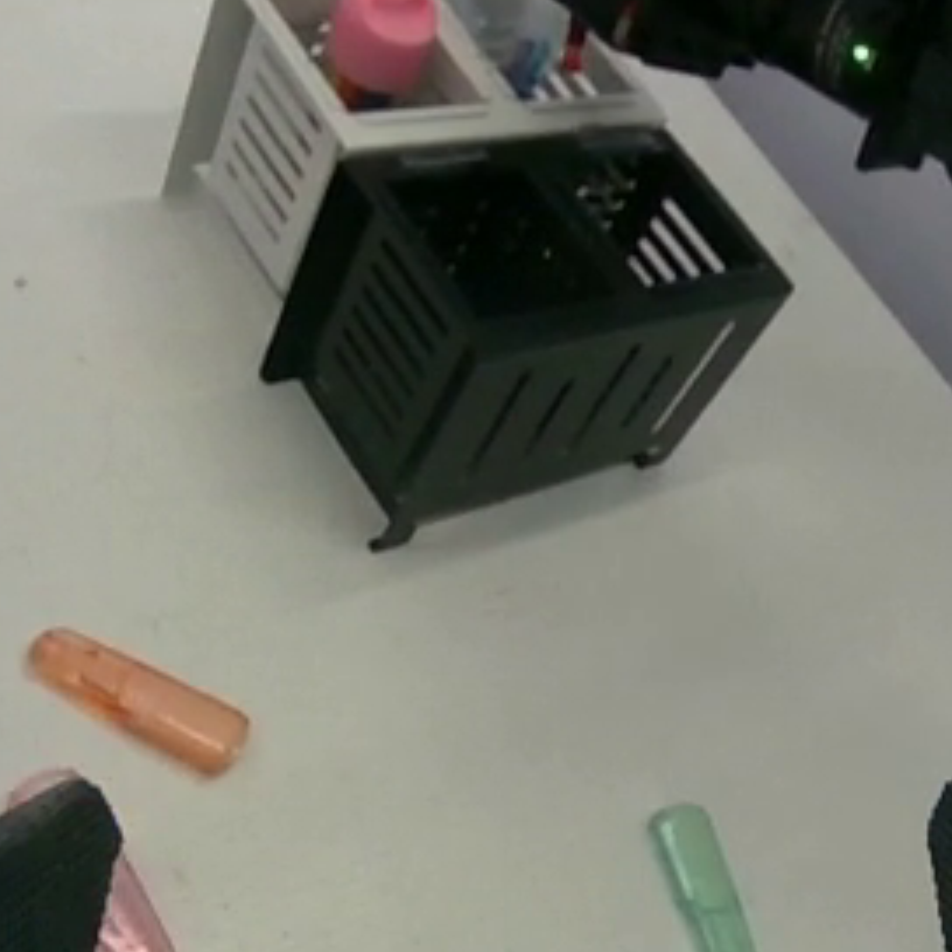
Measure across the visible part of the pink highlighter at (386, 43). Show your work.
Actual size ≈ 4.4 cm
Edges: (327, 43), (432, 43)
Apparent size = 432 - 327 = 105 px
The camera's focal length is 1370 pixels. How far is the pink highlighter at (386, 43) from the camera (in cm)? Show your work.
Depth = focal length * actual size / apparent size = 1370 * 4.4 / 105 = 57.4 cm
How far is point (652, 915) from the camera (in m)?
0.57
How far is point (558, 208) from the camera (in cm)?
58.0
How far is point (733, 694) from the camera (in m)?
0.65
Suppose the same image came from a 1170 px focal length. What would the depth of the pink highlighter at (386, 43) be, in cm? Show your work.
Depth = focal length * actual size / apparent size = 1170 * 4.4 / 105 = 49.0 cm
